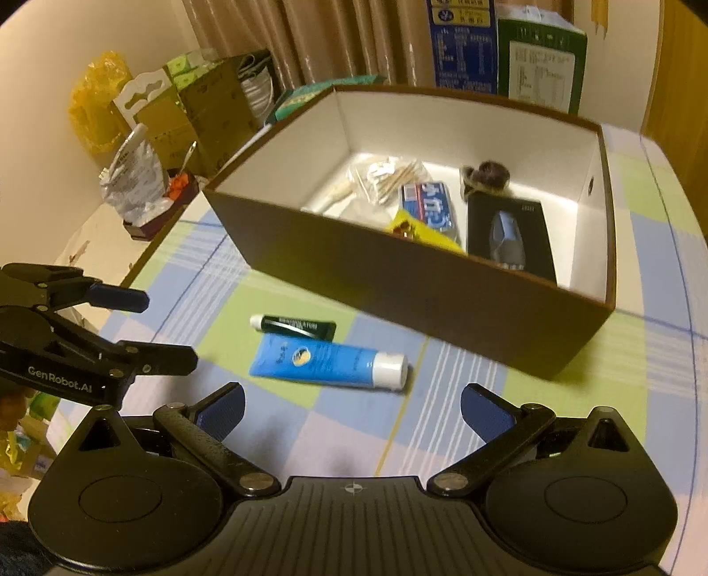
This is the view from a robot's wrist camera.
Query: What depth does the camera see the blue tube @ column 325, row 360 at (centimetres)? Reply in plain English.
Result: The blue tube @ column 325, row 360 is at a depth of 25.5 centimeters.
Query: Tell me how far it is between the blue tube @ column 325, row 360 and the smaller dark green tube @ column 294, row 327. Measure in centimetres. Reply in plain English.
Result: The segment joining the blue tube @ column 325, row 360 and the smaller dark green tube @ column 294, row 327 has a length of 4.9 centimeters.
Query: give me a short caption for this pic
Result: Gripper facing tubes and an open box on a checked tablecloth
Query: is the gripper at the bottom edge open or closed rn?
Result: It's open, with a wide gap between the two fingers.
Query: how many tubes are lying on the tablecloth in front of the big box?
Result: There are two tubes on the tablecloth.
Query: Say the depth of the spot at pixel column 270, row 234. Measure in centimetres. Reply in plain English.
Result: From where the picture was taken, the spot at pixel column 270, row 234 is about 26.5 centimeters away.
